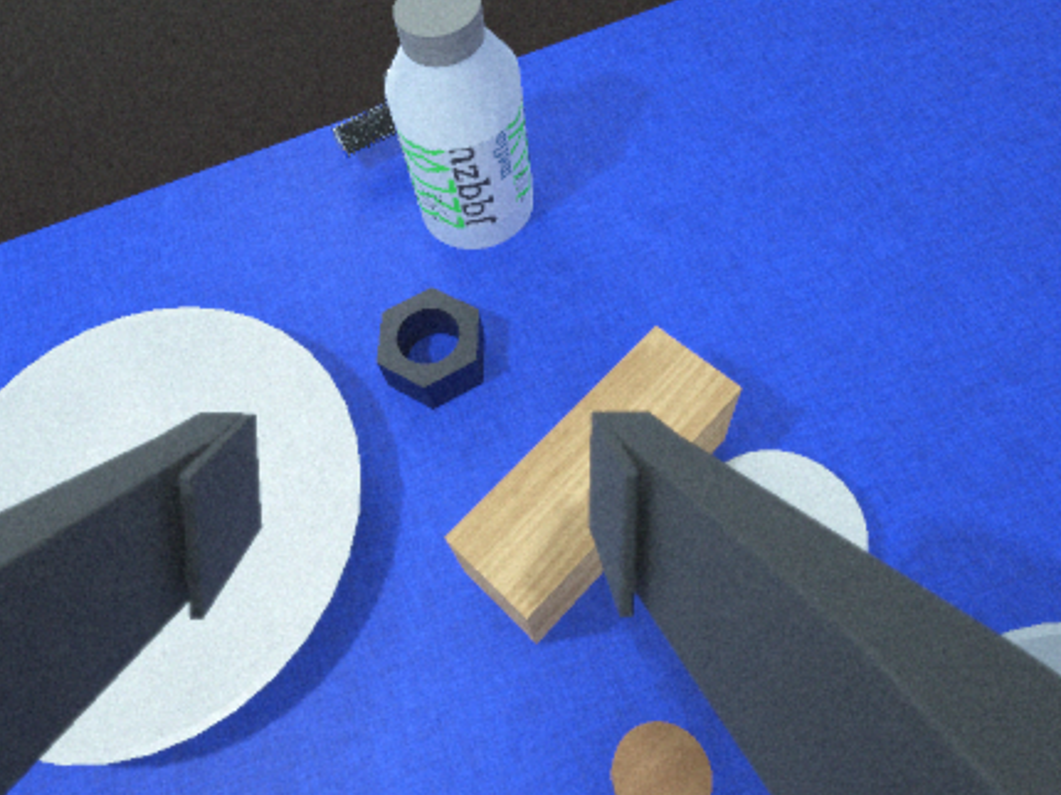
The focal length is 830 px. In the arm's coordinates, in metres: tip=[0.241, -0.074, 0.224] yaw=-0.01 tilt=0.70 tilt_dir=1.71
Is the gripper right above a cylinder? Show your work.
Cylinder: at (660, 764)
Spot straight below the gripper: (501, 614)
Error right in the picture ≈ 0.046 m
Error up in the picture ≈ -0.048 m
Picture right, in the arm's axes = (cos(yaw), sin(yaw)) = (cos(-0.01), sin(-0.01)) = (1.000, -0.010)
Picture up, in the arm's axes = (-sin(yaw), cos(yaw)) = (0.010, 1.000)
Move = error right × picture right + error up × picture up = 0.046 × (1.000, -0.010) + (-0.048) × (0.010, 1.000) = (0.046, -0.048) m
Target = tip + move = (0.241, -0.074) + (0.046, -0.048) = (0.287, -0.122) m
Length of the move = √(0.046² + (-0.048)²) = 0.066 m
Lined up (within 0.02 m)? 0.066 ≥ 0.02, so no
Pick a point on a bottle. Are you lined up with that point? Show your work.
Bottle: at (460, 117)
Spot straight below the gripper: (501, 614)
Error right in the picture ≈ -0.004 m
Error up in the picture ≈ 0.157 m
Picture right, in the arm's axes = (cos(yaw), sin(yaw)) = (cos(-0.01), sin(-0.01)) = (1.000, -0.010)
Picture up, in the arm's axes = (-sin(yaw), cos(yaw)) = (0.010, 1.000)
Move = error right × picture right + error up × picture up = -0.004 × (1.000, -0.010) + 0.157 × (0.010, 1.000) = (-0.002, 0.157) m
Target = tip + move = (0.241, -0.074) + (-0.002, 0.157) = (0.239, 0.083) m
Length of the move = √((-0.002)² + 0.157²) = 0.157 m
Lined up (within 0.02 m)? 0.157 ≥ 0.02, so no
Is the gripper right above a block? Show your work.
Block: at (551, 485)
Spot straight below the gripper: (501, 614)
Error right in the picture ≈ 0.021 m
Error up in the picture ≈ 0.030 m
Picture right, in the arm's axes = (cos(yaw), sin(yaw)) = (cos(-0.01), sin(-0.01)) = (1.000, -0.010)
Picture up, in the arm's axes = (-sin(yaw), cos(yaw)) = (0.010, 1.000)
Move = error right × picture right + error up × picture up = 0.021 × (1.000, -0.010) + 0.030 × (0.010, 1.000) = (0.021, 0.030) m
Target = tip + move = (0.241, -0.074) + (0.021, 0.030) = (0.262, -0.044) m
Length of the move = √(0.021² + 0.030²) = 0.037 m
Lined up (within 0.02 m)? 0.037 ≥ 0.02, so no
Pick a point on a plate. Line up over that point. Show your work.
Plate: at (129, 406)
Spot straight below the gripper: (501, 614)
Error right in the picture ≈ -0.150 m
Error up in the picture ≈ 0.086 m
Picture right, in the arm's axes = (cos(yaw), sin(yaw)) = (cos(-0.01), sin(-0.01)) = (1.000, -0.010)
Picture up, in the arm's axes = (-sin(yaw), cos(yaw)) = (0.010, 1.000)
Move = error right × picture right + error up × picture up = -0.150 × (1.000, -0.010) + 0.086 × (0.010, 1.000) = (-0.149, 0.087) m
Target = tip + move = (0.241, -0.074) + (-0.149, 0.087) = (0.092, 0.013) m
Length of the move = √((-0.149)² + 0.087²) = 0.173 m
Lined up already (within 0.02 m)? 0.173 ≥ 0.02, so no
